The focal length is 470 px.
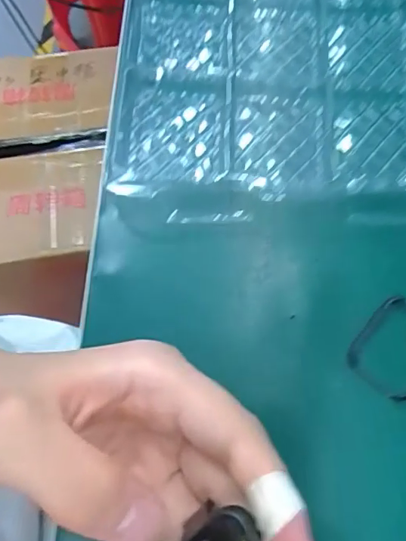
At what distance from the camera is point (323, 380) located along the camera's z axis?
22.9 cm

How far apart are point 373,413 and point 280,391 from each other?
0.046m

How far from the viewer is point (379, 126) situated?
0.852 ft

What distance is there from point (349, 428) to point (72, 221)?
49.5 centimetres

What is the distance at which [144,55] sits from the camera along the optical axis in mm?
287

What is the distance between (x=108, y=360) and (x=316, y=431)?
0.120 m

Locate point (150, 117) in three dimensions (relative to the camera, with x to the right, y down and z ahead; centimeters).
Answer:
(-2.7, -8.8, 27.1)

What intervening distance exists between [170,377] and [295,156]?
15.5 centimetres

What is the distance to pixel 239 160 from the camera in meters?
0.259

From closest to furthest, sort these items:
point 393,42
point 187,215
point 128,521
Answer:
point 128,521 → point 187,215 → point 393,42

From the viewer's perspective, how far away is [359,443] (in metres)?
0.224

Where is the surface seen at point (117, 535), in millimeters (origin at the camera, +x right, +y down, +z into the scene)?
(-22, 73, 140)

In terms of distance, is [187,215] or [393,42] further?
[393,42]

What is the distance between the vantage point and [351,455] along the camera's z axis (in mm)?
224

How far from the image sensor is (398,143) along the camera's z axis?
0.256 meters

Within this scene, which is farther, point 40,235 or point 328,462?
point 40,235

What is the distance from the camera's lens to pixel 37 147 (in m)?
0.659

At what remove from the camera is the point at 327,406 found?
22.8 cm

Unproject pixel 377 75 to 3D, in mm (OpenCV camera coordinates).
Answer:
(109, -121, 272)

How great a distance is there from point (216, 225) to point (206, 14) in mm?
150

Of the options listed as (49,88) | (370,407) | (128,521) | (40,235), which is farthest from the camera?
(49,88)

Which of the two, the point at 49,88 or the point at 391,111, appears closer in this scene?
the point at 391,111

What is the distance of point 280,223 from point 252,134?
60mm
